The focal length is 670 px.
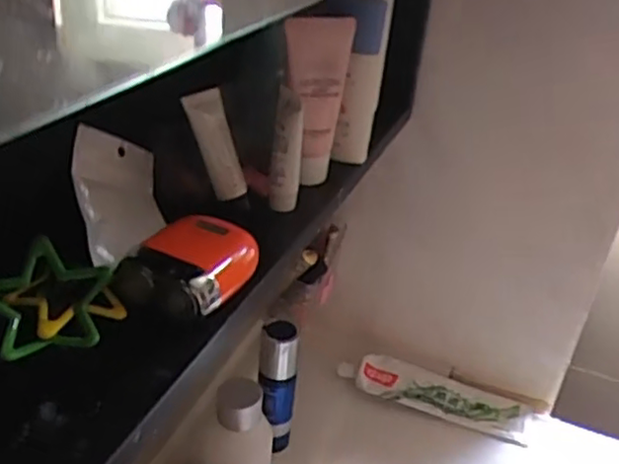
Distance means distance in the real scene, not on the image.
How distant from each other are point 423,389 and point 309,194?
1.163 ft

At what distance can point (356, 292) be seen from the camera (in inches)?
28.42

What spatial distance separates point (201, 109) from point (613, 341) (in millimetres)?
907

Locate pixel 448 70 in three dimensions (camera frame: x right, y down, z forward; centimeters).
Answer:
(12.6, -14.6, 60.5)

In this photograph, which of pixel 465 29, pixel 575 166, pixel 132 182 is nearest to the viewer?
pixel 132 182

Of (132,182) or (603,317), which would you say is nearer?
(132,182)

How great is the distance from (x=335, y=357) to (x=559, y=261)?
25.7 centimetres

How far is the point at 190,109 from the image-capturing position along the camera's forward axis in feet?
1.207

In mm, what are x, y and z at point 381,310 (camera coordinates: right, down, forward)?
(79, 86, 728)

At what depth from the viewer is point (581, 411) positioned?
111.8 centimetres

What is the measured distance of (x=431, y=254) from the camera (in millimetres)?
719

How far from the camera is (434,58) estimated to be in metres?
0.589

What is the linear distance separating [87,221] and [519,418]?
525mm

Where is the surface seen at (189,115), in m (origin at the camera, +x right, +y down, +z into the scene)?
(-0.067, -0.065, 0.369)

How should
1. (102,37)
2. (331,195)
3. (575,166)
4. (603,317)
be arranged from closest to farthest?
(331,195), (575,166), (603,317), (102,37)

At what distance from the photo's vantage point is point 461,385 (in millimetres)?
714

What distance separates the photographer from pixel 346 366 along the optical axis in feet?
2.399

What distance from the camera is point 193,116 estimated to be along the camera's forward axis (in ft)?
1.213

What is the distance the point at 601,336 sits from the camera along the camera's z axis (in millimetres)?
1057

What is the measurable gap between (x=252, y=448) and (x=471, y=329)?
28.5 centimetres

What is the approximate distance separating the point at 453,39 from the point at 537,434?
1.308 ft

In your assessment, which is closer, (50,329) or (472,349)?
(50,329)

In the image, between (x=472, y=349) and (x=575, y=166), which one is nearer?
(x=575, y=166)
